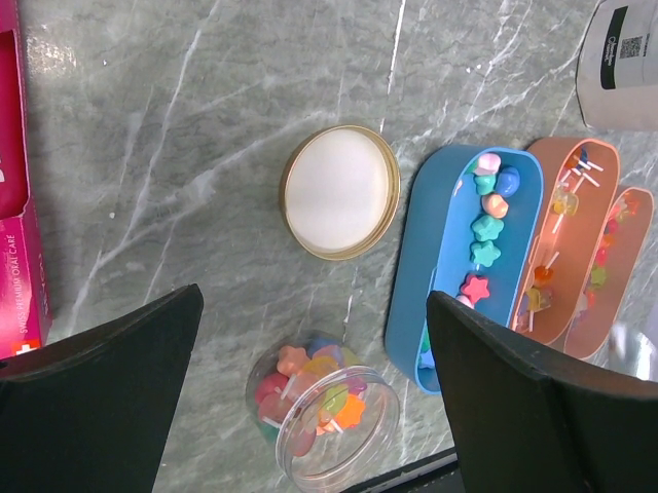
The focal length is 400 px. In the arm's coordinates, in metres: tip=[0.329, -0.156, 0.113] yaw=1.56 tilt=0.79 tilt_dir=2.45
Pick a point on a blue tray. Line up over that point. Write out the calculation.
Blue tray: at (444, 204)
Where the gripper would land: (223, 236)
Gap right in the picture ≈ 0.132 m
Gap up in the picture ≈ 0.012 m
Picture right, in the arm's axes = (cos(yaw), sin(yaw)) = (cos(1.56), sin(1.56)) = (0.011, 1.000)
Picture up, in the arm's axes = (-sin(yaw), cos(yaw)) = (-1.000, 0.011)
Move = gap right × picture right + gap up × picture up = 0.132 × (0.011, 1.000) + 0.012 × (-1.000, 0.011) = (-0.011, 0.132) m
Goal = tip + move = (0.329, -0.156) + (-0.011, 0.132) = (0.318, -0.024) m
Distance to move = √((-0.011)² + 0.132²) = 0.132 m
Lined up to begin with (within 0.02 m)? 0.132 ≥ 0.02, so no
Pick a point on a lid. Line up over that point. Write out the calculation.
Lid: at (341, 177)
Where the gripper would land: (223, 236)
Gap right in the picture ≈ 0.078 m
Gap up in the picture ≈ 0.030 m
Picture right, in the arm's axes = (cos(yaw), sin(yaw)) = (cos(1.56), sin(1.56)) = (0.011, 1.000)
Picture up, in the arm's axes = (-sin(yaw), cos(yaw)) = (-1.000, 0.011)
Move = gap right × picture right + gap up × picture up = 0.078 × (0.011, 1.000) + 0.030 × (-1.000, 0.011) = (-0.029, 0.078) m
Goal = tip + move = (0.329, -0.156) + (-0.029, 0.078) = (0.300, -0.078) m
Distance to move = √((-0.029)² + 0.078²) = 0.083 m
Lined up to begin with (within 0.02 m)? 0.083 ≥ 0.02, so no
